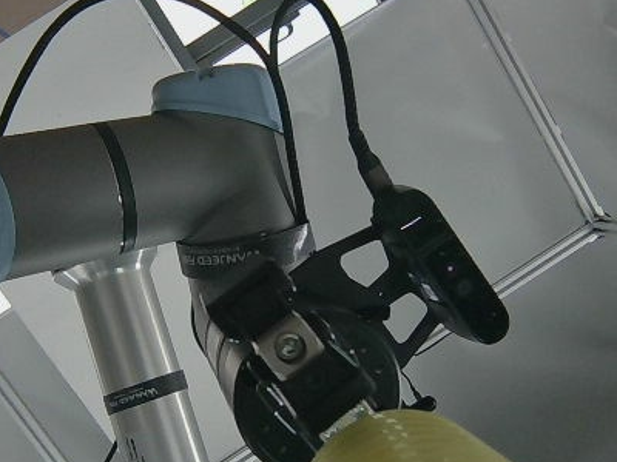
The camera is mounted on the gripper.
Looking at this photo, is point <586, 50> or point <196, 111> farther from where the picture was taken?
[A] point <196, 111>
[B] point <586, 50>
=> B
How far from the camera would you say point <366, 296> is?
[A] 56.3 cm
[B] 36.4 cm
=> B
Estimate the true distance between point <431, 442> and point <366, 296>.
[A] 11.1 cm
[B] 19.5 cm
=> B
